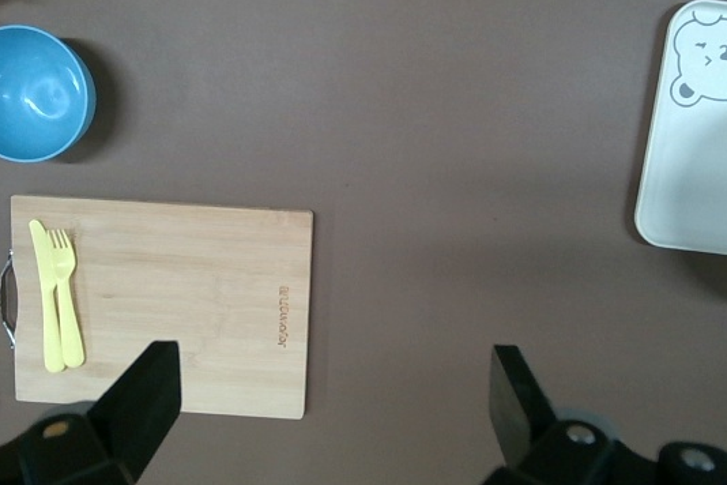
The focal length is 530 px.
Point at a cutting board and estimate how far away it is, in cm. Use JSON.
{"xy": [211, 278], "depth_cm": 58.1}
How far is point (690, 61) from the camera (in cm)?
56.5
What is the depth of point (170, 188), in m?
0.583
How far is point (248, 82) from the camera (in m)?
0.571
